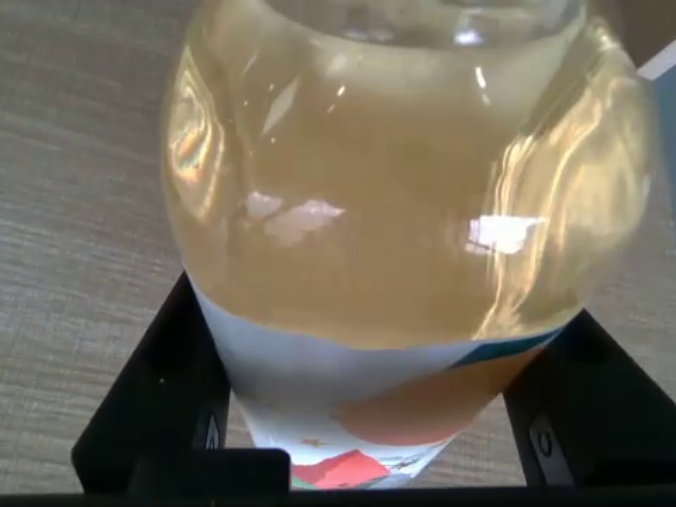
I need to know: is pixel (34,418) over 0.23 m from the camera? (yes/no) No.
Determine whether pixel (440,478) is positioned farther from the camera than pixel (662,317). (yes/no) No.
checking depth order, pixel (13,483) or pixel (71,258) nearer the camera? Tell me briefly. Pixel (13,483) sits closer.
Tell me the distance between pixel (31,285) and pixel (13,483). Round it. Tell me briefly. I get 0.07 m.
